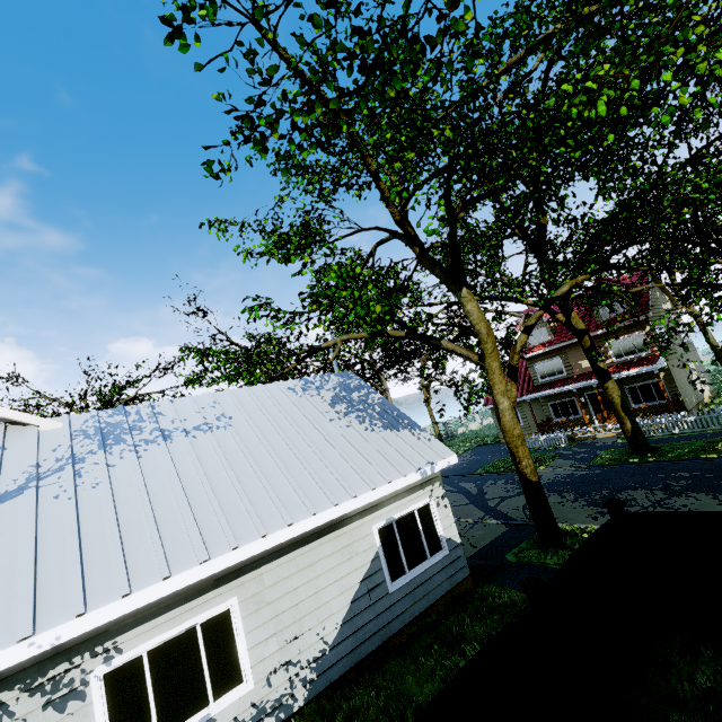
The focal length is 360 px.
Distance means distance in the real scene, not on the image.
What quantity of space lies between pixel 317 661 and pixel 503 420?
7216 millimetres

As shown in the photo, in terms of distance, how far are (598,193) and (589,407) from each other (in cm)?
2035

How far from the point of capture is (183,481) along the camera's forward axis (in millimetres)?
6930

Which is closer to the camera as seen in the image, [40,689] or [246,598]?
[40,689]

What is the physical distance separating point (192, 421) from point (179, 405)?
0.76 m

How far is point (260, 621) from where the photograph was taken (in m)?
6.20

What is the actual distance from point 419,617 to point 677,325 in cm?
939

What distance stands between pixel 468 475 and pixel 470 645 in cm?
1696

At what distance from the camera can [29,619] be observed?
448 cm

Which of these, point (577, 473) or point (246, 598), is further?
point (577, 473)

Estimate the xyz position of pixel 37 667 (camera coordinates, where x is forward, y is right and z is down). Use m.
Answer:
(4.64, -4.15, 3.94)

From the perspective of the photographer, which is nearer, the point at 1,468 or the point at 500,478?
the point at 1,468

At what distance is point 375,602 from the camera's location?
24.5 feet

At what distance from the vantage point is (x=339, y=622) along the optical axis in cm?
694

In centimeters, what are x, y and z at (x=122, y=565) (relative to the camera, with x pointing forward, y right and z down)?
(527, -348, 299)

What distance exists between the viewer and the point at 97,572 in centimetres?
517

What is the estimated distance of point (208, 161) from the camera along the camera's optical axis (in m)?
5.91

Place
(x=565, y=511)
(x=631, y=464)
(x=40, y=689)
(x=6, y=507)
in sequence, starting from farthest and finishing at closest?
(x=631, y=464)
(x=565, y=511)
(x=6, y=507)
(x=40, y=689)

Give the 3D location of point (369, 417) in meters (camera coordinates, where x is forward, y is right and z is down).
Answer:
(10.19, 0.24, 1.61)

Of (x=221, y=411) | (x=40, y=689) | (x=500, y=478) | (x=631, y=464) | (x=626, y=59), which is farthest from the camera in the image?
(x=500, y=478)

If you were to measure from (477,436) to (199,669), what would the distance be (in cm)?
3597

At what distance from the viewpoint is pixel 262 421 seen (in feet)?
29.8

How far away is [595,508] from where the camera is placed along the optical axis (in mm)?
12289
